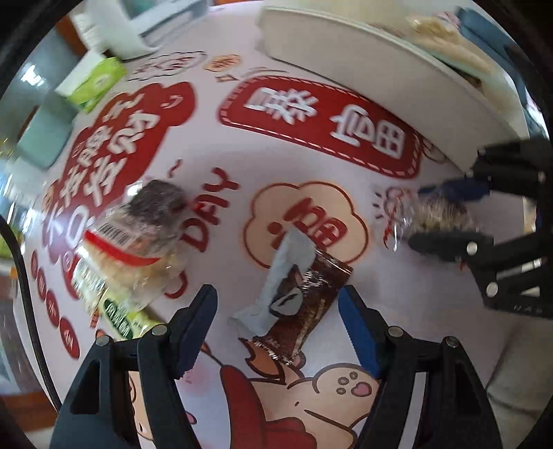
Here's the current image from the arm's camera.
- What's the distance from my viewpoint to point (x=451, y=221)?
- 4.2 in
- Using depth, how far is point (x=451, y=221) from point (x=413, y=134)?
- 4.2 in
- For this image, determine the depth of point (x=194, y=94).
- 8.1 in
- Please determine whether point (x=162, y=170) is closer to the camera than point (x=166, y=289).
- no
- What's the camera's distance to point (x=413, y=134)?
- 6.4 in
